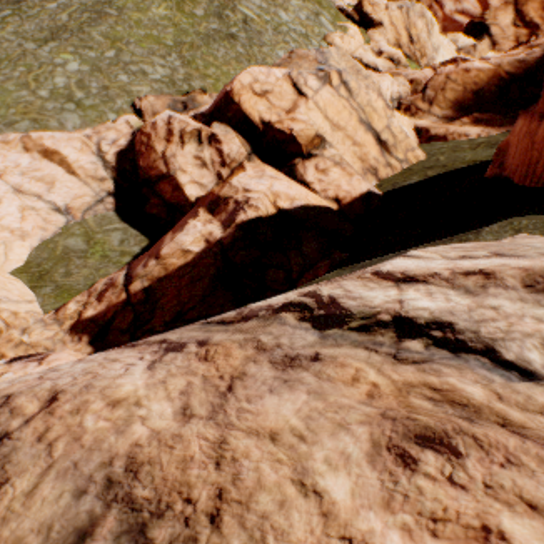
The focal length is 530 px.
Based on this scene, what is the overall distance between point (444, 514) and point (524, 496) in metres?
0.20

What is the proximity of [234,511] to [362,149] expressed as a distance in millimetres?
26692

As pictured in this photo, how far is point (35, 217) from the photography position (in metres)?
24.0

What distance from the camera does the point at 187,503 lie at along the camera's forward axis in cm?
157

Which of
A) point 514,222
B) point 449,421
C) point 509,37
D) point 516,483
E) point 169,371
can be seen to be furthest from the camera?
point 509,37

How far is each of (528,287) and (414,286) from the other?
0.61 metres

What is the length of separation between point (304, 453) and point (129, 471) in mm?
616

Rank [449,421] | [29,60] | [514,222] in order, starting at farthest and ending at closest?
[29,60]
[514,222]
[449,421]

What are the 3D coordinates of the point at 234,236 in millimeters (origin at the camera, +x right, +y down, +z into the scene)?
(-1302, -1233, 18866)

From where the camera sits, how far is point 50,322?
18.9m

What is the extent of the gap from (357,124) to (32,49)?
70.4ft

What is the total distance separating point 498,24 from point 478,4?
350cm

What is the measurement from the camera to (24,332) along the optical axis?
18.0 m

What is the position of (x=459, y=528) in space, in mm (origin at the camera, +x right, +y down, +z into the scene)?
(451, 615, 1256)

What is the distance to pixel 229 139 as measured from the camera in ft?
80.9

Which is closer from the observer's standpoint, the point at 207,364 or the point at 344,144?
the point at 207,364

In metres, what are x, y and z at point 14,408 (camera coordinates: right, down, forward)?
(-1.24, 0.66, 2.59)

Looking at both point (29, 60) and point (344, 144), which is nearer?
point (344, 144)

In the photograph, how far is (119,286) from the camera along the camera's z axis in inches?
765

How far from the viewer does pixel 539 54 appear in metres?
36.7

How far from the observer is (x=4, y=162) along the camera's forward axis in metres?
25.0

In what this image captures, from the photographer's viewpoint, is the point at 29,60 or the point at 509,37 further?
the point at 509,37

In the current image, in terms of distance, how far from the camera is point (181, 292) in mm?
18027
